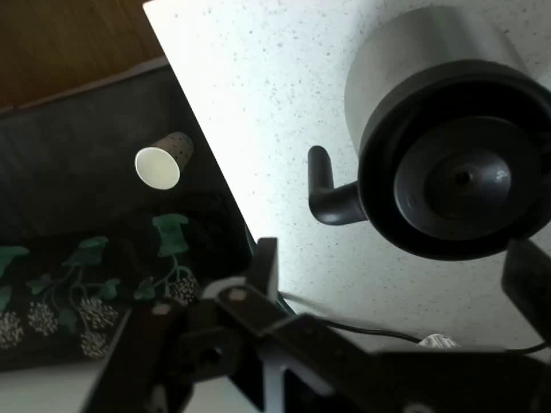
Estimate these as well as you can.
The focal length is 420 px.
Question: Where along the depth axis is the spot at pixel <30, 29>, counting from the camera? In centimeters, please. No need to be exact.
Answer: Approx. 141cm

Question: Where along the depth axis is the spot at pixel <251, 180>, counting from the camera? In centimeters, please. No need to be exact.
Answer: Approx. 48cm

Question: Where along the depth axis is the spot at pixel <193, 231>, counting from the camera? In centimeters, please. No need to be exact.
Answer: Approx. 94cm

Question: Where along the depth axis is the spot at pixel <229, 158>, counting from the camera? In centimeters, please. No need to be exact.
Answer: Approx. 47cm

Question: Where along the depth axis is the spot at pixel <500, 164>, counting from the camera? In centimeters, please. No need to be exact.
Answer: Approx. 23cm

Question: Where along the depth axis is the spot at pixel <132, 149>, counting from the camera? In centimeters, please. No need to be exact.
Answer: Approx. 94cm

